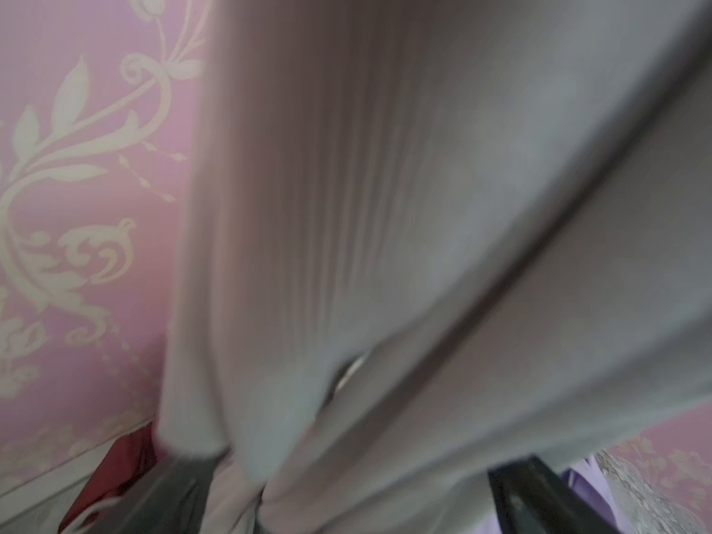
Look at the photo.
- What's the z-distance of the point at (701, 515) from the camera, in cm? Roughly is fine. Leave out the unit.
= 44
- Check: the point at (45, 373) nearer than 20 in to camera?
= Yep.
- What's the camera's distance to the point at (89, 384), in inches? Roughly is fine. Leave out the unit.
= 10
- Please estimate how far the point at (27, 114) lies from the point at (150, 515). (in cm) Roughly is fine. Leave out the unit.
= 19
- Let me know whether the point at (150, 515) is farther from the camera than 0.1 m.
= Nope.
